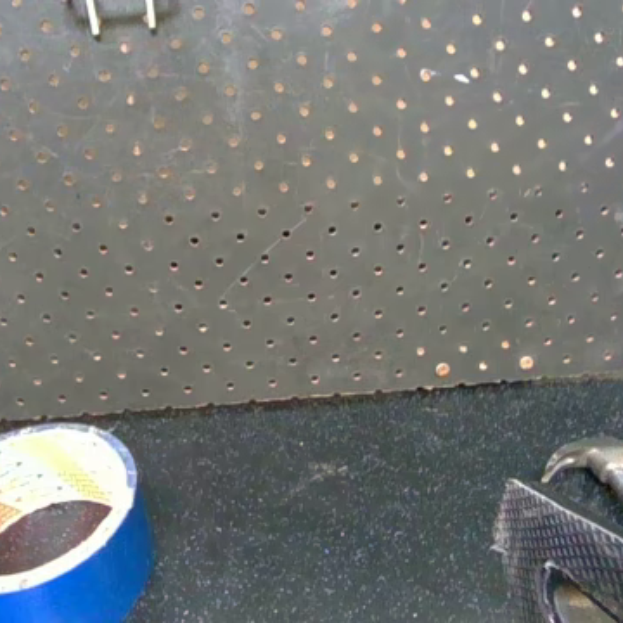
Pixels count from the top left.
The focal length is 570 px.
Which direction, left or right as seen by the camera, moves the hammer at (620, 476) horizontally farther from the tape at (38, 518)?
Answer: right
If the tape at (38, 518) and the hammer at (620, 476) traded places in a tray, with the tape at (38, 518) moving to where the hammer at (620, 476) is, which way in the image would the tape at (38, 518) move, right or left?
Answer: right
